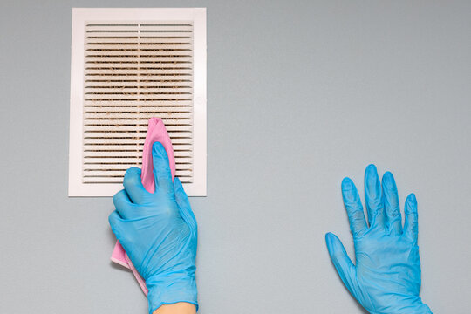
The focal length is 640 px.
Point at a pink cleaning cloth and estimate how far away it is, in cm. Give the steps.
Position in the image: (147, 182)
Opposite edges: (142, 290), (161, 121)
Apparent size = √((161 − 142)² + (290 − 121)²) = 170 px
Real size ≈ 20.8 cm
Depth = focal length × real size ÷ apparent size = 640 × 20.8 ÷ 170 = 78.3 cm
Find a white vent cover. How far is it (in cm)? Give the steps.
Position in the image: (135, 93)
Opposite edges: (114, 193), (153, 10)
Apparent size = √((153 − 114)² + (193 − 10)²) = 187 px
Real size ≈ 23.5 cm
Depth = focal length × real size ÷ apparent size = 640 × 23.5 ÷ 187 = 80.4 cm
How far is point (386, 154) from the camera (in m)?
0.801
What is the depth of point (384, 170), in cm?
79.9
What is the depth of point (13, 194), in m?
0.787
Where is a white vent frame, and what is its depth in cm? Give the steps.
Position in the image: (79, 90)
Opposite edges: (112, 194), (151, 8)
Apparent size = √((151 − 112)² + (194 − 8)²) = 190 px
Real size ≈ 23.9 cm
Depth = focal length × real size ÷ apparent size = 640 × 23.9 ÷ 190 = 80.5 cm
